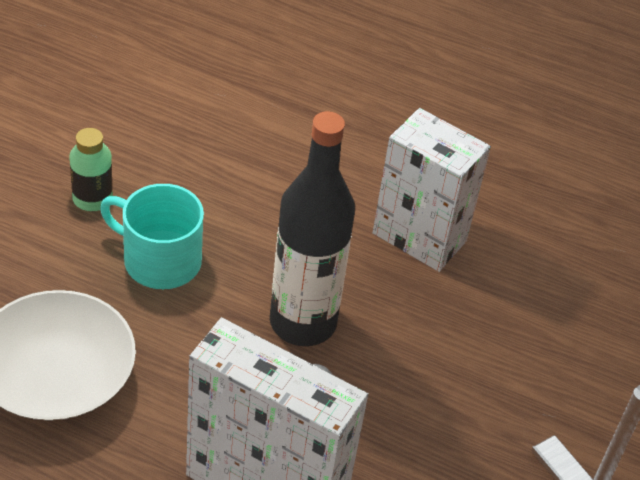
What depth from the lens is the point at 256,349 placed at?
47.30 inches

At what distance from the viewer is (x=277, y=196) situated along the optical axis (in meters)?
1.608

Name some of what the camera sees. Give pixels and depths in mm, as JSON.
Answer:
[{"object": "bowl", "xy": [62, 354], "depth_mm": 1420}, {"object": "box", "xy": [429, 188], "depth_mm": 1474}]

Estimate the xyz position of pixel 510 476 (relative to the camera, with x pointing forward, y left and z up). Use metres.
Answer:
(1.373, -0.196, -0.244)

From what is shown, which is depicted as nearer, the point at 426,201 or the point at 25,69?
the point at 426,201

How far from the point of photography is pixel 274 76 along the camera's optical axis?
1751 millimetres

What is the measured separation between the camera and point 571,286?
1.554m

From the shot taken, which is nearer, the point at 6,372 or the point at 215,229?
the point at 6,372

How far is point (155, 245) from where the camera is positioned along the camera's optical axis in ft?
4.729

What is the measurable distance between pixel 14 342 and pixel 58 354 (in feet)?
0.157

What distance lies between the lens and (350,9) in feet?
6.097

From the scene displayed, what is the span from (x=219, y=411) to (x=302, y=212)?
0.220 m

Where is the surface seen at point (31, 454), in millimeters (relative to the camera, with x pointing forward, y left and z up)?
(1340, 290, -216)

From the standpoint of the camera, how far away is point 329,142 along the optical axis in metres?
1.261

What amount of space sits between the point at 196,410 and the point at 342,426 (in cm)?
16.3

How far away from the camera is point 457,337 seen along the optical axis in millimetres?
1488

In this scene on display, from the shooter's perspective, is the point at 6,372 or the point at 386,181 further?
the point at 386,181

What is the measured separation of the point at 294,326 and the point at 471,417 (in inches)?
8.36
